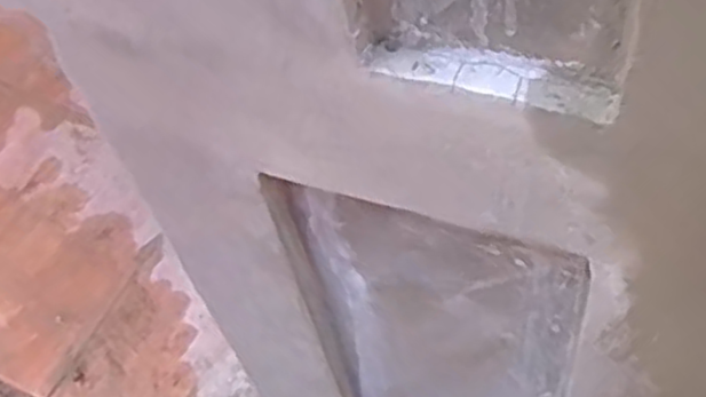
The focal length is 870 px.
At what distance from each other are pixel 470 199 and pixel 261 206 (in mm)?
132

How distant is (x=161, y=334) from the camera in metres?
1.130

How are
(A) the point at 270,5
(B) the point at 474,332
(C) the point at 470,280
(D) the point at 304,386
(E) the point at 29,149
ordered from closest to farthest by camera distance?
1. (A) the point at 270,5
2. (C) the point at 470,280
3. (B) the point at 474,332
4. (D) the point at 304,386
5. (E) the point at 29,149

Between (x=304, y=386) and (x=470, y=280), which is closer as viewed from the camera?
(x=470, y=280)

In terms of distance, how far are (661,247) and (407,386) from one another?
33.5 centimetres

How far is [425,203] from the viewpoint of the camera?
1.382 ft

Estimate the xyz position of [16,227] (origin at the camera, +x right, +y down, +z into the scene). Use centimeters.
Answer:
(-46.9, 3.8, 126.0)

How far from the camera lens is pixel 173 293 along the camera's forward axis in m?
1.164

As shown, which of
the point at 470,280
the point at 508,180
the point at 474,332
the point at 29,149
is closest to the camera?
the point at 508,180

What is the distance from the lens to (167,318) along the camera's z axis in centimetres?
114.4

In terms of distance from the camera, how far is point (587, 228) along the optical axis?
383mm

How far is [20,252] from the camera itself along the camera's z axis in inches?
48.78

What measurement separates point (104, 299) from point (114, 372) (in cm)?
10.8

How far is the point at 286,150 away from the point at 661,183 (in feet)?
0.596

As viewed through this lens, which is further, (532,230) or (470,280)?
(470,280)

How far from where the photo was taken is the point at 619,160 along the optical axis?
0.332 m

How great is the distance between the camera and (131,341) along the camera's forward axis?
112.5 cm

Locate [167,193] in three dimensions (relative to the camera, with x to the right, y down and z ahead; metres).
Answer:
(-0.102, -0.003, 0.489)

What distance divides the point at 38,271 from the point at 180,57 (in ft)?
3.005

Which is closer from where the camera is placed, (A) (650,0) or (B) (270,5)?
(A) (650,0)

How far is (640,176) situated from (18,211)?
110.3 cm

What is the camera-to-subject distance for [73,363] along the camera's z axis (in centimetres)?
113.4

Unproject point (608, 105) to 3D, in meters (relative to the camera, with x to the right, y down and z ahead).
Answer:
(0.098, -0.036, 0.324)
